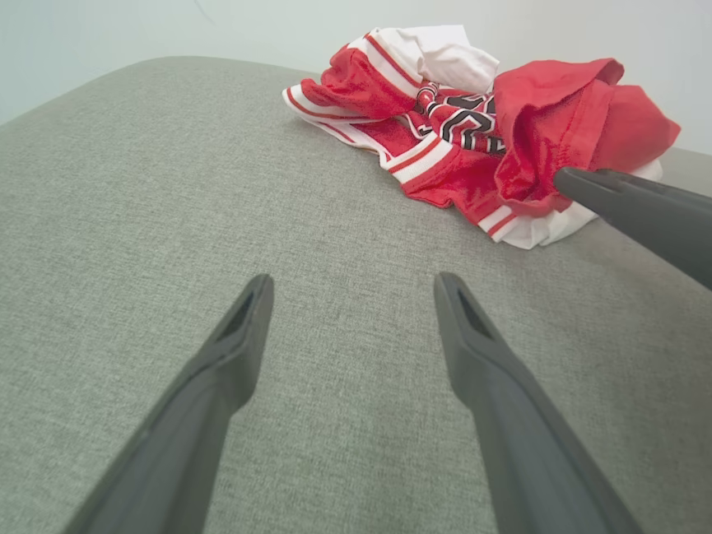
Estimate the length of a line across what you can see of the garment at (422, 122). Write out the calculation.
Physical size: about 26.2 cm
Edges: (283, 92), (661, 174)
Size in pixels = sqrt((661 - 283)^2 + (174 - 92)^2) = 387 px
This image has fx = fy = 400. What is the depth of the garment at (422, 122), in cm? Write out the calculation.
Distance = focal length * physical size / size in pixels = 400 * 26.2 / 387 = 27.1 cm
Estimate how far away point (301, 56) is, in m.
0.56
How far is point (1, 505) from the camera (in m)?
0.13
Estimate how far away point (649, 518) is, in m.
0.14
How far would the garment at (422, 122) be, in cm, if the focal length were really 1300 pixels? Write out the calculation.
Distance = focal length * physical size / size in pixels = 1300 * 26.2 / 387 = 88.0 cm
